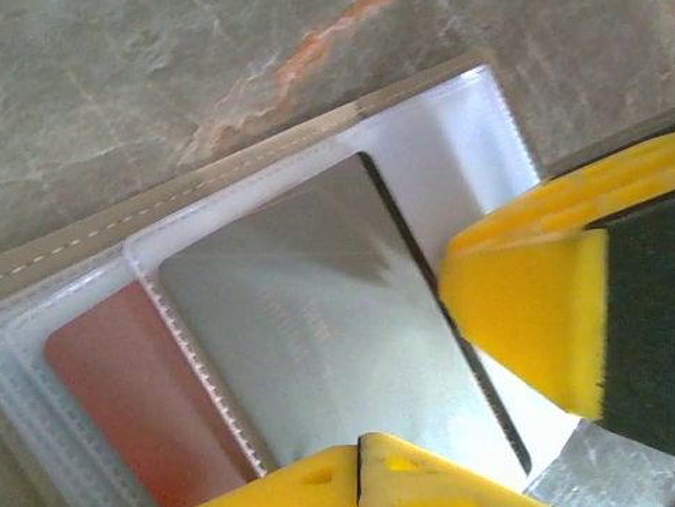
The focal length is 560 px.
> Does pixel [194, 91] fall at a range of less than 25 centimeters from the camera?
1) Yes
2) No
1) Yes
